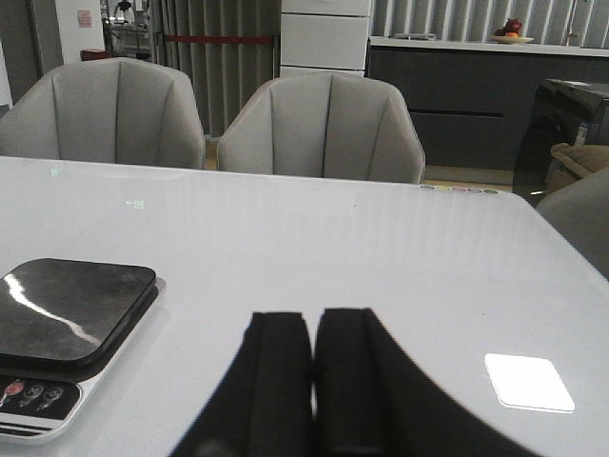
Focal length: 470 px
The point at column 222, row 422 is 21.2 cm above the work surface.
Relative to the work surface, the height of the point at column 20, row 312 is 3.8 cm.
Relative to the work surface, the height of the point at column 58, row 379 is 2.6 cm.
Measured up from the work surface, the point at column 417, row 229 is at 0.0 cm.
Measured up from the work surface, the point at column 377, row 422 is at 21.0 cm.
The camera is 26.7 cm above the work surface.
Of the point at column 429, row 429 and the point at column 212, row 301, the point at column 429, row 429 is higher.
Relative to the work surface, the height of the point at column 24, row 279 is 3.8 cm.
